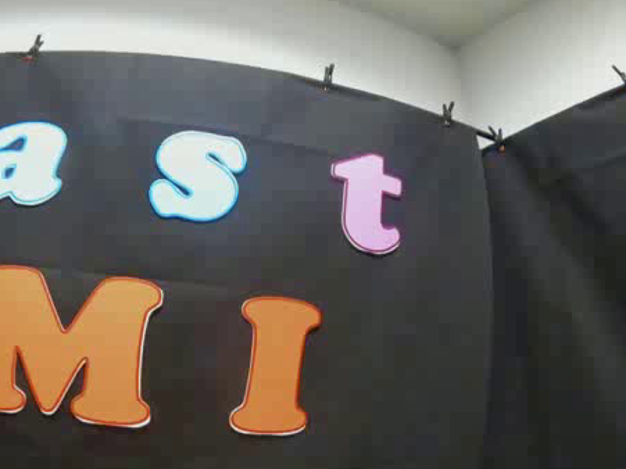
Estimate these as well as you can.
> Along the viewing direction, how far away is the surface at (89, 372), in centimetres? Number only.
69.4
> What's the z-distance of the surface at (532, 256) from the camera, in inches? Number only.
40.1
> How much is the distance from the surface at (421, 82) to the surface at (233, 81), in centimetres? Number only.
82.3
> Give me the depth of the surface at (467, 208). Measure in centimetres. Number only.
113.7
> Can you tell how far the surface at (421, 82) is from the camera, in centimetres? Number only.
159.8
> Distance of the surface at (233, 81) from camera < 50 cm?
no
